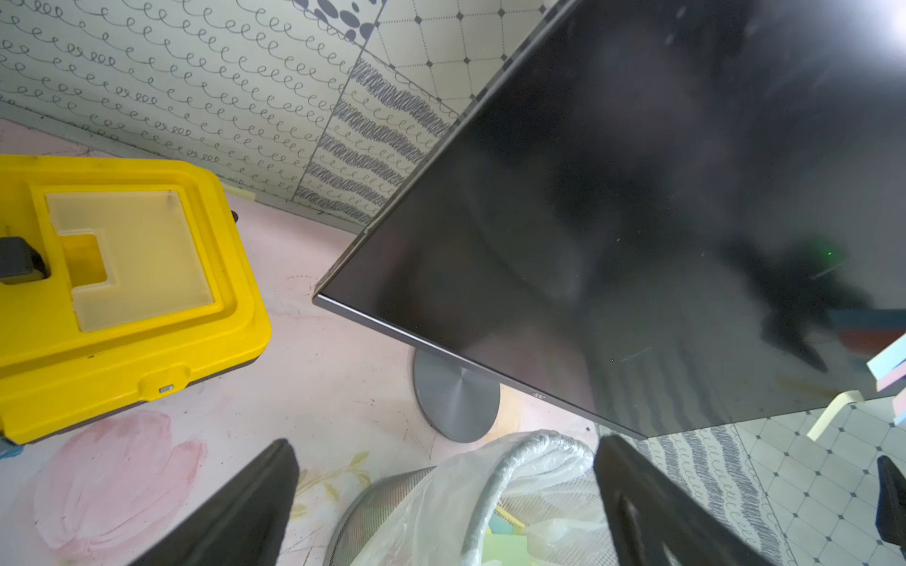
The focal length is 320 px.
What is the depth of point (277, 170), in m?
0.477
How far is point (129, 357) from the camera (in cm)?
19.7
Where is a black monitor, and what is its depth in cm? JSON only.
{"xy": [627, 248], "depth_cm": 21.4}
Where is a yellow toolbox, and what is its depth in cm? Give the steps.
Pixel: (133, 313)
Edges: (135, 160), (135, 403)
Size in pixels = 403 - 160 = 243 px
Real size ≈ 16.7 cm
Distance = focal length · real size / size in pixels = 320 · 16.7 / 243 = 22.0 cm
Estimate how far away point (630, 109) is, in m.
0.147
